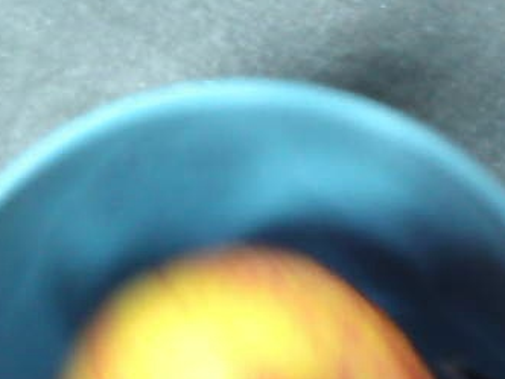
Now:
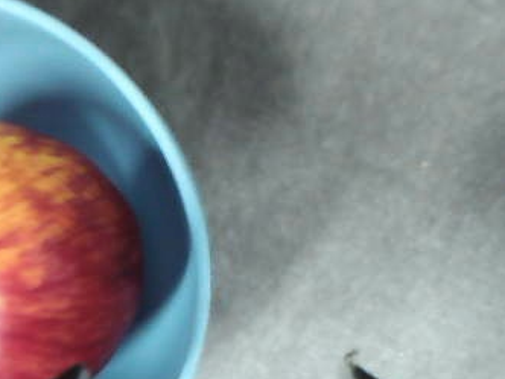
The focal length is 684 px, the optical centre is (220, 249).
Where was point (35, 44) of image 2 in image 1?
[345, 178]
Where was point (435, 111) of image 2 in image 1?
out of view
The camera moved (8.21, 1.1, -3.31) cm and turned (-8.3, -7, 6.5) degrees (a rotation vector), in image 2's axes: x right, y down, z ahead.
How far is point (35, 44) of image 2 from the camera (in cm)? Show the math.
Same point in image 1: (345, 178)
Lens distortion: small
Corrected for the turn = (345, 178) rotated by (8.3, 7, -6.5) degrees = (423, 52)
Disparity in x = 423 - 35 = 388 px
Pixels from centre = 423 - 220 = 203 px
Depth = (focal length × move right - pixels from centre × move ahead) / disparity = (684 × 8.21 - 203 × (-3.31)) / 388 = (5615.64 - (-671.93)) / 388 = 6287.57 / 388 = 16.2 cm
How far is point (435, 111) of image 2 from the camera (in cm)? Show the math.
Same point in image 1: out of view, so can't triangulate
Depth by eye ≈ 18.0 cm
